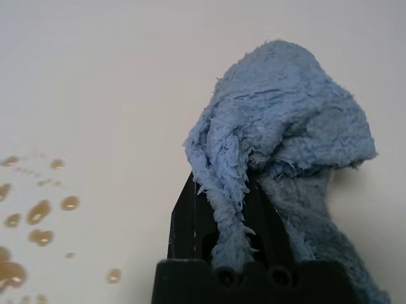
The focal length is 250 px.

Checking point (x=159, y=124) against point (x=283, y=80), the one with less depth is point (x=283, y=80).
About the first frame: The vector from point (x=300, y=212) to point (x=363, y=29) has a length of 14.6 centimetres.
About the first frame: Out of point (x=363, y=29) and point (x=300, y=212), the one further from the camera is point (x=363, y=29).
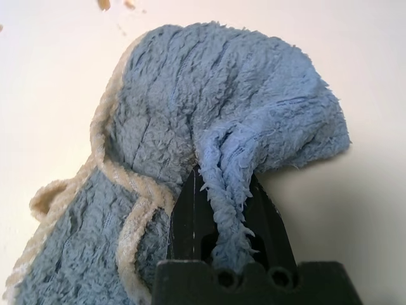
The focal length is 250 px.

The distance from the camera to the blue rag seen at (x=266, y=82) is 10.0 centimetres.
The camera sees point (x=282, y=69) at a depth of 10.0 centimetres.
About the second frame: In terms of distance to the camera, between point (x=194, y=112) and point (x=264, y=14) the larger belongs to point (x=264, y=14).
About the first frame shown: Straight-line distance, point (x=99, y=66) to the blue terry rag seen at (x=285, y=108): 15.1 centimetres.
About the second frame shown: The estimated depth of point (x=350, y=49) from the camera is 13.5 centimetres.
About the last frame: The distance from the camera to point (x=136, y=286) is 8.1 centimetres.
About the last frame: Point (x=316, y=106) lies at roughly 9.7 centimetres from the camera.
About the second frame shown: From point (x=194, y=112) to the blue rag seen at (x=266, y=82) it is 3.1 centimetres.
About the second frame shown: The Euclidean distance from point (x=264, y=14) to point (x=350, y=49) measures 5.2 centimetres.
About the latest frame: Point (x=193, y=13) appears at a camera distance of 15.3 centimetres.
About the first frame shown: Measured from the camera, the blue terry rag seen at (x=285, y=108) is 9.7 centimetres away.
